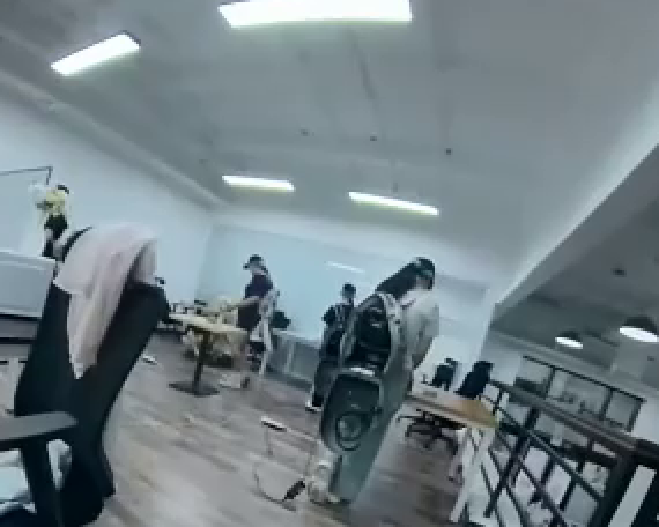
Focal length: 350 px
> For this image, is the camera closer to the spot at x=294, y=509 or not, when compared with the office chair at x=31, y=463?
No
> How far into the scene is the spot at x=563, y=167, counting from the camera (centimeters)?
392.5 cm
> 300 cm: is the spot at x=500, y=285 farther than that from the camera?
Yes
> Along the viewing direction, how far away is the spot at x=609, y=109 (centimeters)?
276.3 cm
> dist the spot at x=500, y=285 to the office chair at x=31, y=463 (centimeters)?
548.2 cm
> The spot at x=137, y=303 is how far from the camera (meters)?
0.862 m
